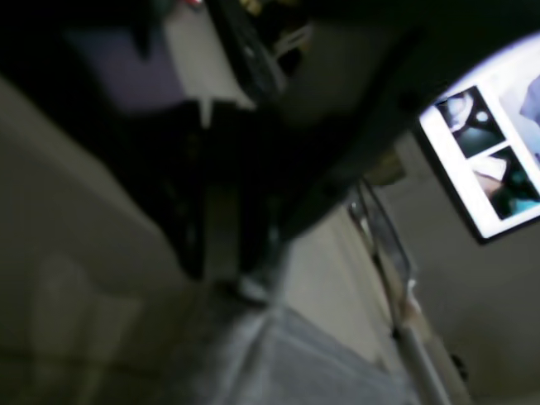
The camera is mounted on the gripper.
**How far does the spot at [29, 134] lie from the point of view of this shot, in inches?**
About 6.1 inches from the camera.

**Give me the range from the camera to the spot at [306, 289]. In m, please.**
Approximately 0.380 metres.

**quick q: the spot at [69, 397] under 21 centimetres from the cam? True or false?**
True.

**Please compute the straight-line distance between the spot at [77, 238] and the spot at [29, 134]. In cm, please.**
Around 4.3 centimetres, point to point.

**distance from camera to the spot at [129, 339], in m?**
It's 0.146 metres away.

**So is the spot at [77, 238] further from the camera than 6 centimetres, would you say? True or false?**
True.

